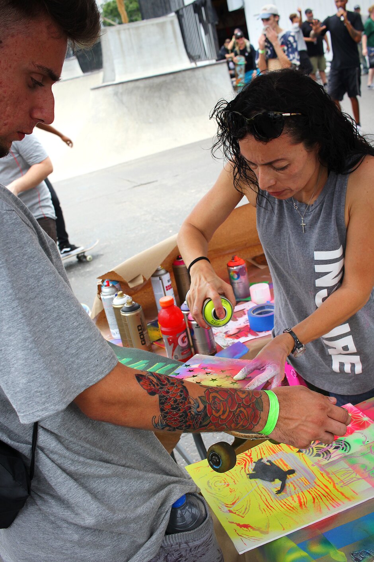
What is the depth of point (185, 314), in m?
2.131
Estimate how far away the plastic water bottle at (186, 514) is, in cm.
107.8
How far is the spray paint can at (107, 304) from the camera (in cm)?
226.2
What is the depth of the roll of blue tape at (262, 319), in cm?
209.2
